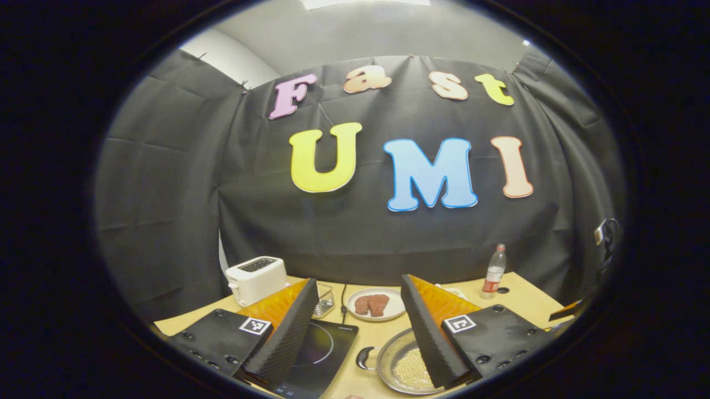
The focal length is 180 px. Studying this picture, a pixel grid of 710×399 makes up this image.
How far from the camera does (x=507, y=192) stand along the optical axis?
570 mm

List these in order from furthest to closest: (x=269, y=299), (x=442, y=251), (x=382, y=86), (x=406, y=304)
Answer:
1. (x=382, y=86)
2. (x=442, y=251)
3. (x=406, y=304)
4. (x=269, y=299)

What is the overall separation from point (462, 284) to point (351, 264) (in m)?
0.491

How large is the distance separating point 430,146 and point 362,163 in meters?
0.303

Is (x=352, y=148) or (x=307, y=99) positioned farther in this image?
(x=307, y=99)

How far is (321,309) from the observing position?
1.496 ft

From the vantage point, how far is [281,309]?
87 millimetres

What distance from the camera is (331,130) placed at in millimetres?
761

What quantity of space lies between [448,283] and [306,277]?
651 millimetres

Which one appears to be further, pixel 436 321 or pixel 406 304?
pixel 406 304

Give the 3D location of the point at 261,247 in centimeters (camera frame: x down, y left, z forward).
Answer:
(28.8, 49.4, 81.7)

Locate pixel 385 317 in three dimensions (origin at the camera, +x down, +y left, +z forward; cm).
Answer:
(39.6, -9.0, 41.4)

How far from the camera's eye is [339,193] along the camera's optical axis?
0.736 m

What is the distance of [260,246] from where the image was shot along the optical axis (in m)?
0.819

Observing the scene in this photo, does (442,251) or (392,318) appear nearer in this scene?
(392,318)

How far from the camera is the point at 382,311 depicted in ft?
1.504

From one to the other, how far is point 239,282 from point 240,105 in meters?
1.306

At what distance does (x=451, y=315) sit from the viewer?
71 millimetres

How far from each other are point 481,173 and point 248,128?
1305mm

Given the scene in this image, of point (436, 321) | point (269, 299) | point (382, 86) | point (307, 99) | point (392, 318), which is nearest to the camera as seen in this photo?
point (436, 321)

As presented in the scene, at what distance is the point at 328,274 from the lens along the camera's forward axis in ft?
2.409

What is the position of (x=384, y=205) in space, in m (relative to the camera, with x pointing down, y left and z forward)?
(0.027, -0.117, 0.696)

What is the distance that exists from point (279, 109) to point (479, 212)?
1.195 metres
